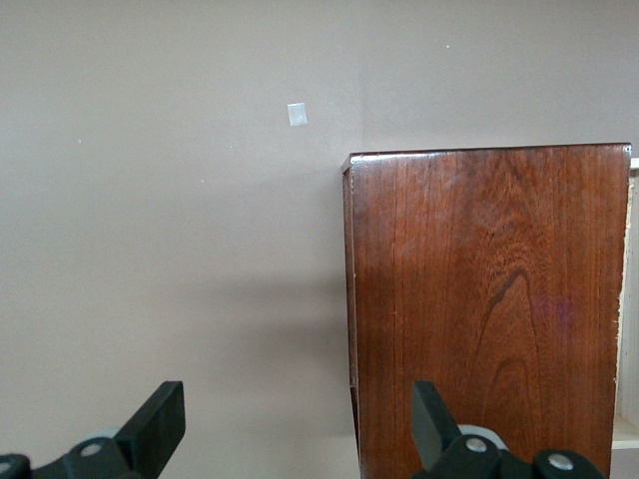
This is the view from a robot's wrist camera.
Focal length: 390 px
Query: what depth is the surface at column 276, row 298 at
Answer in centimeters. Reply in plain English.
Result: The distance between the lens and the surface at column 276, row 298 is 58.2 centimetres.
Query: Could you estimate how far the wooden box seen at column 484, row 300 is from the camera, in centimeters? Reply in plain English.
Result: Relative to the camera, the wooden box seen at column 484, row 300 sits at a depth of 36.9 centimetres.
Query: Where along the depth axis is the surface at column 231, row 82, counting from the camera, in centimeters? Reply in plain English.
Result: The depth of the surface at column 231, row 82 is 53.9 centimetres.
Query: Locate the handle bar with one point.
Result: This photo doesn't show any handle bar.
